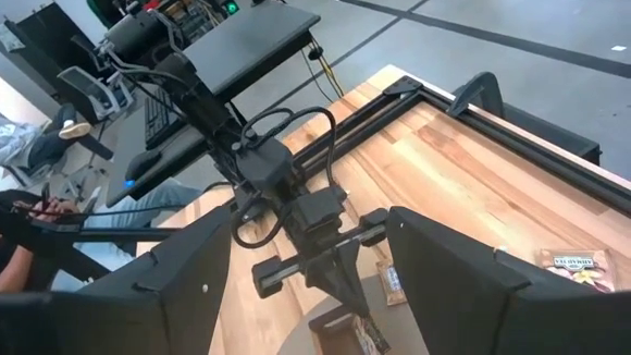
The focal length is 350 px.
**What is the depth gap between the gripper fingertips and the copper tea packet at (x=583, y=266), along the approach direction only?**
8.4 inches

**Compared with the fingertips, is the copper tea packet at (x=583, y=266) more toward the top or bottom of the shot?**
bottom

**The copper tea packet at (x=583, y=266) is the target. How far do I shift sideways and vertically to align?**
right by 12.3 inches, down by 7.1 inches

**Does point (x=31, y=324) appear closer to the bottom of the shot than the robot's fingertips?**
yes

